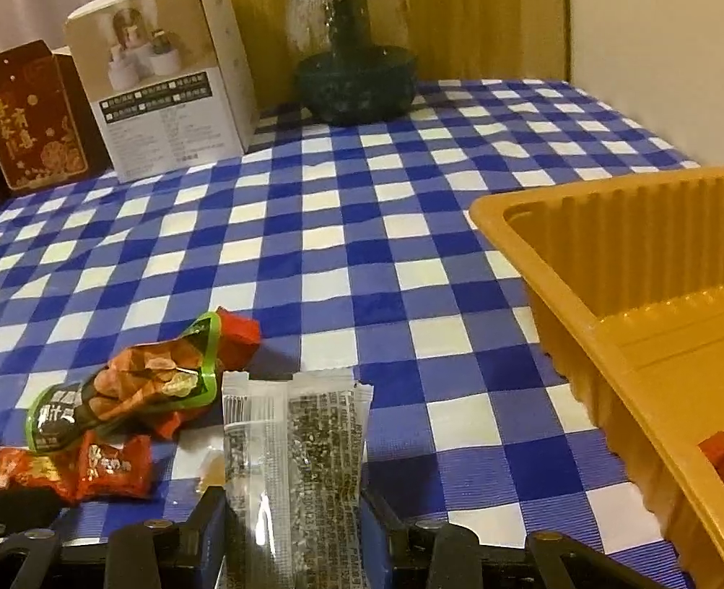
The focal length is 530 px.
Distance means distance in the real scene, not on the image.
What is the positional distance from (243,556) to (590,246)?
0.206 m

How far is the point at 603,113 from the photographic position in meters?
0.517

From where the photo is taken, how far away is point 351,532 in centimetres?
12.6

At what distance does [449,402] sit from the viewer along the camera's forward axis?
0.743 feet

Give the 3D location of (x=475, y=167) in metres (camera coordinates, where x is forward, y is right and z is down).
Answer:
(0.418, 0.091, -0.102)

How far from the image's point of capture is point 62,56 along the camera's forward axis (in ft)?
1.465

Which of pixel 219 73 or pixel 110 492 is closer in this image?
pixel 110 492

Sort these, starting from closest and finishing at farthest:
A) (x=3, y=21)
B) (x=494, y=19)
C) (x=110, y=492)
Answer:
1. (x=110, y=492)
2. (x=494, y=19)
3. (x=3, y=21)

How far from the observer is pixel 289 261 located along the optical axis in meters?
0.330

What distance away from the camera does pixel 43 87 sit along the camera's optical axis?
44.9 centimetres

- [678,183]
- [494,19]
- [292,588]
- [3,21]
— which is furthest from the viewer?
[3,21]

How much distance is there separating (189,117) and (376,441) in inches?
14.65

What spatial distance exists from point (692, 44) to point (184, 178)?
1.570 feet

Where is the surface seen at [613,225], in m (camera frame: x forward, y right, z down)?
(0.243, 0.123, -0.037)

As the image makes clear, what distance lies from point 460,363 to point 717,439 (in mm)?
121

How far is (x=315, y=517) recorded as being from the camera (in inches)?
4.97

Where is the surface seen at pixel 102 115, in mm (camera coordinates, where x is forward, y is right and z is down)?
(452, -238, -178)

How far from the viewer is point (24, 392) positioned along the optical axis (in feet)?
0.844

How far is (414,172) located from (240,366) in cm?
24.6

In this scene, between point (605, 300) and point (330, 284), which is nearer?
point (605, 300)

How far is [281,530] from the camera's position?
12.4 cm

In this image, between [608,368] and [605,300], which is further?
[605,300]

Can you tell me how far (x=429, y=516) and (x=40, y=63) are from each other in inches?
20.69
